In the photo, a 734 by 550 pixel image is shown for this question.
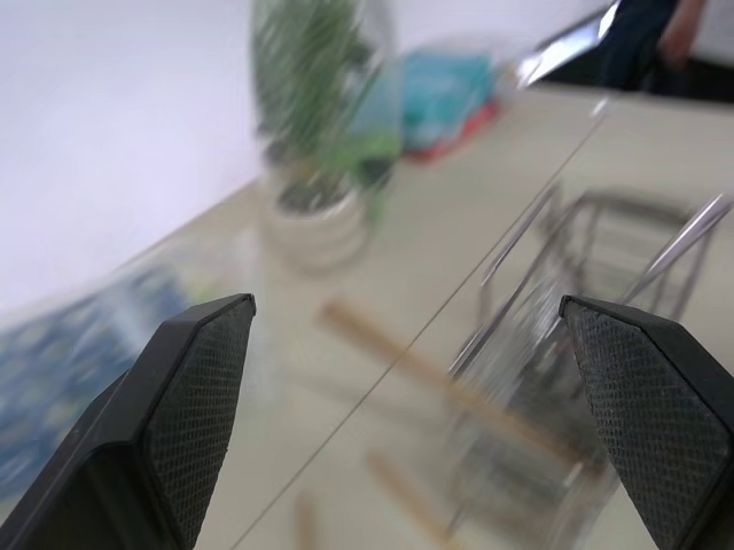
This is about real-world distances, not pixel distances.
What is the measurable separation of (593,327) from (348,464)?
0.944 ft

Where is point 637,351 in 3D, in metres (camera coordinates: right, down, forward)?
(0.046, 0.012, 0.076)

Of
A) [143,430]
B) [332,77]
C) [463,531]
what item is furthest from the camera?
[332,77]

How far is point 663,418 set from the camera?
0.226 feet

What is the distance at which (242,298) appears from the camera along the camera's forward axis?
100 mm

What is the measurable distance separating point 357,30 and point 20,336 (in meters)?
0.39

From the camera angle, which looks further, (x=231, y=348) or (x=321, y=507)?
(x=321, y=507)

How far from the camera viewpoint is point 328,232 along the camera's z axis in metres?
0.49

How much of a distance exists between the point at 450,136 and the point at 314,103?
0.819ft

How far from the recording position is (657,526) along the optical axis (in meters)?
0.07

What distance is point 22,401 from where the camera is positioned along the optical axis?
0.34 meters

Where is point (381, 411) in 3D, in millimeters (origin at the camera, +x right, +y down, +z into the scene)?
(12, 108, 366)

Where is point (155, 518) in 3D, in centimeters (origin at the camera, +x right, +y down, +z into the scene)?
(-2.9, 3.3, 6.1)

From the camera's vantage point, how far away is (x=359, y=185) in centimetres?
50.9

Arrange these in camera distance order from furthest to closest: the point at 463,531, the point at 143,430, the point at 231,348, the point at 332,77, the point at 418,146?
the point at 418,146 → the point at 332,77 → the point at 463,531 → the point at 231,348 → the point at 143,430

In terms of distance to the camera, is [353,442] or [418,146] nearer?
[353,442]

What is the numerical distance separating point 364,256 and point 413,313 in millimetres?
110

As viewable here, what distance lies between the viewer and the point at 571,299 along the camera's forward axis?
0.10 m

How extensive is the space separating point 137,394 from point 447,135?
0.60 metres

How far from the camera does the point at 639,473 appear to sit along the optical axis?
0.247 feet

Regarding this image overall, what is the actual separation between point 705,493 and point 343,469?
1.006ft

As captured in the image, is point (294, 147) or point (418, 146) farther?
point (418, 146)

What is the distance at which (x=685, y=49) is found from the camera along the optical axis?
35.00 inches
